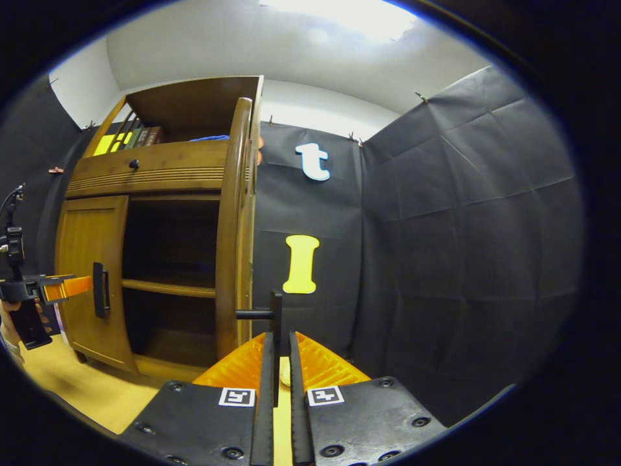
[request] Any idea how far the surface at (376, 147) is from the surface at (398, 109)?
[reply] Approximately 190.9 cm
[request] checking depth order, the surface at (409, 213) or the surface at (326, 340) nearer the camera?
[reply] The surface at (409, 213)
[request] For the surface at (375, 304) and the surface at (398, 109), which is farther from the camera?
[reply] The surface at (398, 109)
